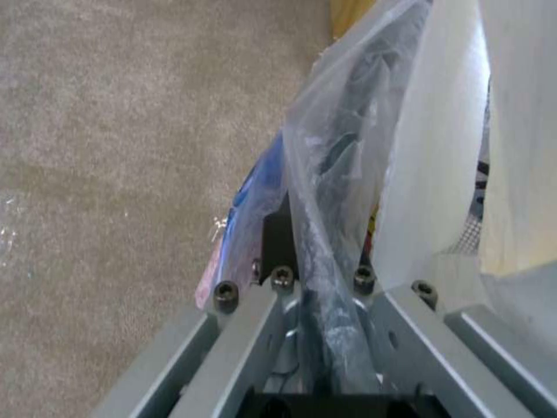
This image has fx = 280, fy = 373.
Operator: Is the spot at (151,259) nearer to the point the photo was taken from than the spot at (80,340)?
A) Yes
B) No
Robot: B
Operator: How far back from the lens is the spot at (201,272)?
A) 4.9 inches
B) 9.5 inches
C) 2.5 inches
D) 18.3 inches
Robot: D
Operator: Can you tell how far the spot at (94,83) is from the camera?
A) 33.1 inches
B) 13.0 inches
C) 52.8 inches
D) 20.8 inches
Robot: D
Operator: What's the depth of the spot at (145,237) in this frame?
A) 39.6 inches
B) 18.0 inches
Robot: B
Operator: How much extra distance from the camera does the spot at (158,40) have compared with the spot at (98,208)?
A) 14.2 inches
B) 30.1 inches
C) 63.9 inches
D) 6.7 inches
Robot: D
